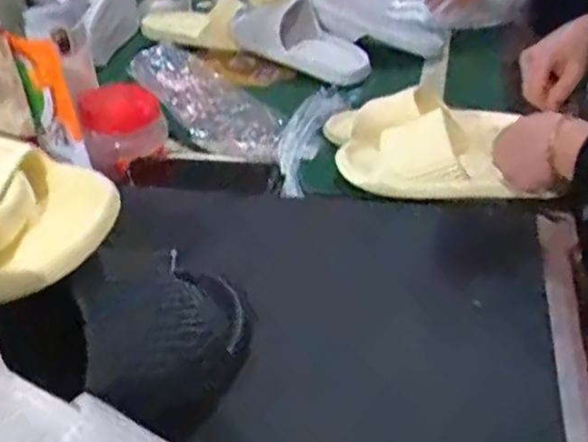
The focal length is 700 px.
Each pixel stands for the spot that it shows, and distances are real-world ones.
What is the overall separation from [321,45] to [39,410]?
1067 millimetres

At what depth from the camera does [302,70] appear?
124.8 centimetres

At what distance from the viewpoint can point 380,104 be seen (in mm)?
921

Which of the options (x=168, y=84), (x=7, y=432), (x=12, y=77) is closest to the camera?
(x=7, y=432)

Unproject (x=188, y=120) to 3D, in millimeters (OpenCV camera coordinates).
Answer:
(-167, -159, 1107)

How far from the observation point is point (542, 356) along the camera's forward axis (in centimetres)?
44.8

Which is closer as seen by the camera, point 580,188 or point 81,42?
point 580,188

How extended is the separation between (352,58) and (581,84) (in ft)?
1.436

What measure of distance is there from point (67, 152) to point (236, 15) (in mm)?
683

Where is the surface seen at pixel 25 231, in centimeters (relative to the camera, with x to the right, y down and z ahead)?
(-14.6, 0.6, 37.9)

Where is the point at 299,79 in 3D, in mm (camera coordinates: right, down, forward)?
(10, -252, 1246)

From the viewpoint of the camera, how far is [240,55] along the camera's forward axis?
1.287 m

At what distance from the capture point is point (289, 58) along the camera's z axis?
130.1cm

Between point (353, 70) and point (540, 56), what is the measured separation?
37.8 cm

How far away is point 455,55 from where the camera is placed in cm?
145.4

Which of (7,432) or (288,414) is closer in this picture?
(7,432)

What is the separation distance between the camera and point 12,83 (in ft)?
2.263

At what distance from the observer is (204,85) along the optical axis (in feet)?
3.947

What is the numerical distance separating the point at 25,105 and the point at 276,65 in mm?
623

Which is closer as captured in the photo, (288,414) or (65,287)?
(65,287)

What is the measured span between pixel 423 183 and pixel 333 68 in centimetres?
50.8

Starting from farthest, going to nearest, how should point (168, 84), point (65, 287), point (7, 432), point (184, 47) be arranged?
point (184, 47)
point (168, 84)
point (65, 287)
point (7, 432)

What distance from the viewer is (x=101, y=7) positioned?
1.375 metres
